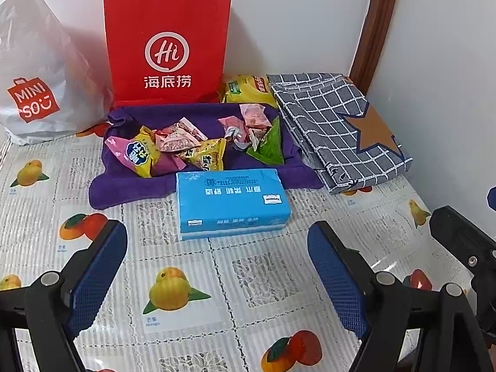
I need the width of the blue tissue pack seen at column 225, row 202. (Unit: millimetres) 93 millimetres.
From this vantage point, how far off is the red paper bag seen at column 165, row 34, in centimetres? 45.0 centimetres.
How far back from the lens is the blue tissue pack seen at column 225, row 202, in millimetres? 355 millimetres.
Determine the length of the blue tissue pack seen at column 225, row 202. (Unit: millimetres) 152 millimetres.
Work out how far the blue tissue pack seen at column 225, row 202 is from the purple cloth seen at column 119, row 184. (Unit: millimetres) 167 millimetres.
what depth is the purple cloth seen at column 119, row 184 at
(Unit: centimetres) 39.1 centimetres.
